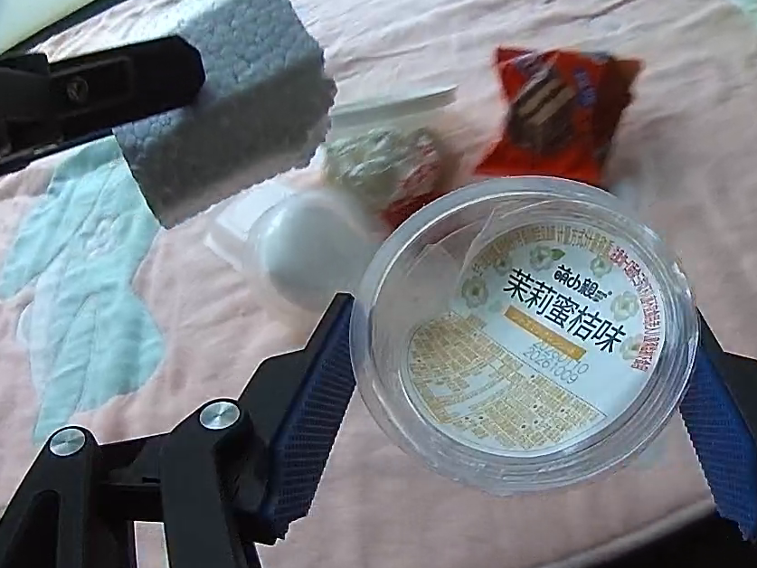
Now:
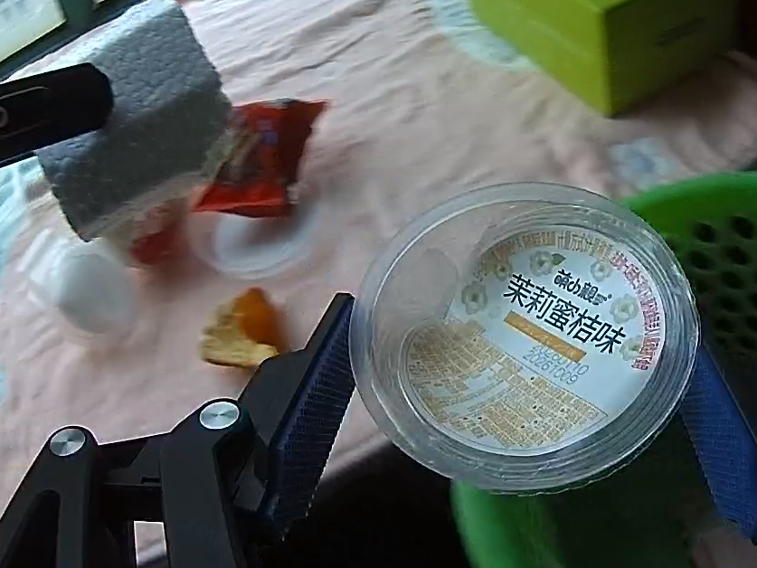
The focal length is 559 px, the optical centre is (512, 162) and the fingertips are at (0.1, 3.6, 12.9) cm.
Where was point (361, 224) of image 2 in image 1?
[689, 218]
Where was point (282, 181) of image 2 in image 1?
[599, 152]
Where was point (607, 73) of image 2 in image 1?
out of view
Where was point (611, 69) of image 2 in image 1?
out of view
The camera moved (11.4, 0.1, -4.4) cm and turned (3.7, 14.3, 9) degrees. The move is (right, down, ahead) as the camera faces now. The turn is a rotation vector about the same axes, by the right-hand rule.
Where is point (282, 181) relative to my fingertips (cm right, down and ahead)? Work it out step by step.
Match in image 1: (599, 152)
Lens distortion: too large to triangulate
Depth by eye: about 32.3 cm
Right of the camera: about -14.2 cm
Down from the camera: about 1.2 cm
From the fingertips = (right, down, depth) - fingertips = (-14.2, 1.2, 32.3) - (0.1, 3.6, 12.9) = (-14.3, -2.4, 19.4) cm
If I closed now, would that point be between the fingertips? no
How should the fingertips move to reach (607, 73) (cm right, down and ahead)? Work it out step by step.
Match in image 1: out of view, so can't triangulate
Depth by eye: about 35.8 cm
Right of the camera: about 6.2 cm
Down from the camera: about -5.8 cm
From the fingertips = (right, down, depth) - fingertips = (6.2, -5.8, 35.8) - (0.1, 3.6, 12.9) = (6.1, -9.4, 22.9) cm
If I closed now, would that point be between the fingertips? no
